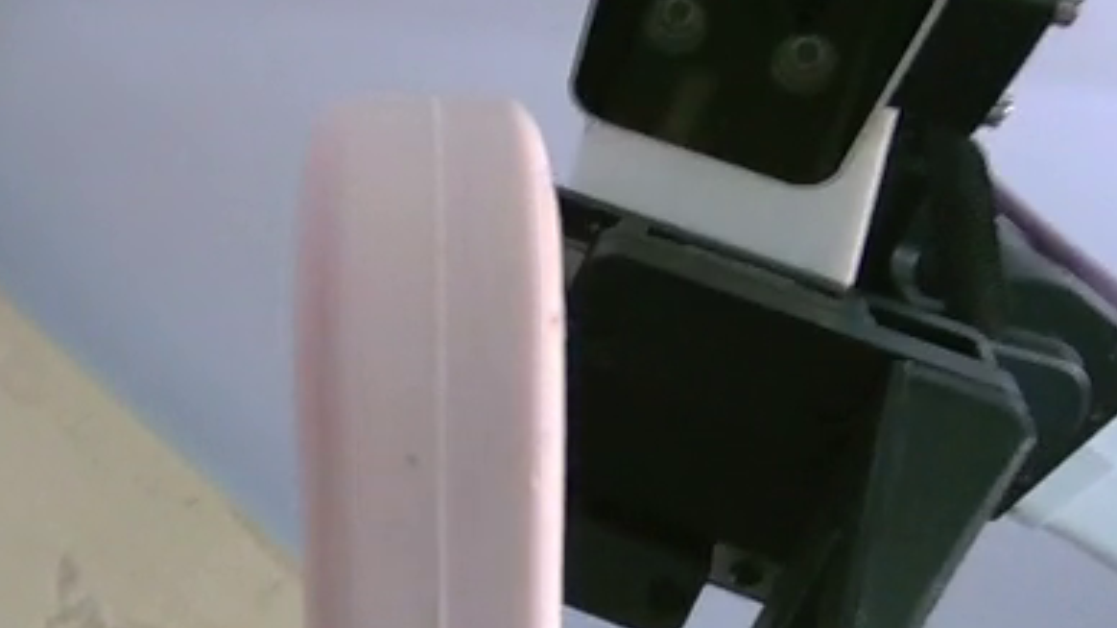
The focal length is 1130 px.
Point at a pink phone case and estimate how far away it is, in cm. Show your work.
Pixel: (433, 249)
Edges: (306, 597), (559, 597)
Size in the image = 559 - 306 = 253 px
Actual size ≈ 1.1 cm
Depth = focal length × actual size / size in the image = 1130 × 1.1 / 253 = 4.9 cm
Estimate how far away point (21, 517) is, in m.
0.635
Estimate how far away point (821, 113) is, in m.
0.162
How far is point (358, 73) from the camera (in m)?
0.742
